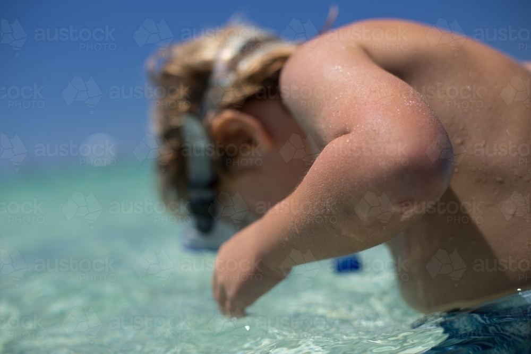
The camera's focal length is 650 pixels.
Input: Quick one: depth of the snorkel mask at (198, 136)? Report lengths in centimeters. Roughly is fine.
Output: 59 cm
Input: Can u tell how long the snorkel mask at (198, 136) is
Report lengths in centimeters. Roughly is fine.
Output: 21 cm
